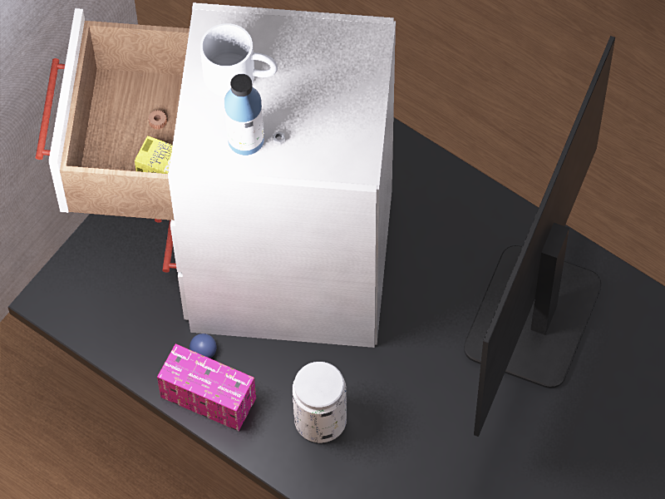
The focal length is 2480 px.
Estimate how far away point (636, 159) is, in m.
4.936
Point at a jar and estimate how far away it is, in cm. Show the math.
Position in the image: (319, 402)
Endpoints: (293, 402), (346, 402)
Apparent size = 346 - 293 = 53 px
Physical size ≈ 8.0 cm
Depth = focal length * physical size / apparent size = 2480 * 8.0 / 53 = 374.3 cm
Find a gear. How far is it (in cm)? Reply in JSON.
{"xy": [155, 116], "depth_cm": 375.7}
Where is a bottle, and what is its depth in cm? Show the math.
Position in the image: (243, 116)
Endpoints: (226, 115), (261, 112)
Apparent size = sqrt((261 - 226)^2 + (115 - 112)^2) = 35 px
Physical size ≈ 5.0 cm
Depth = focal length * physical size / apparent size = 2480 * 5.0 / 35 = 354.3 cm
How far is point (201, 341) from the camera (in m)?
3.932
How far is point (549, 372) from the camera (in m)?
3.937
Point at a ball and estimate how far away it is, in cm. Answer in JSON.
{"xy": [204, 345], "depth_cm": 393.0}
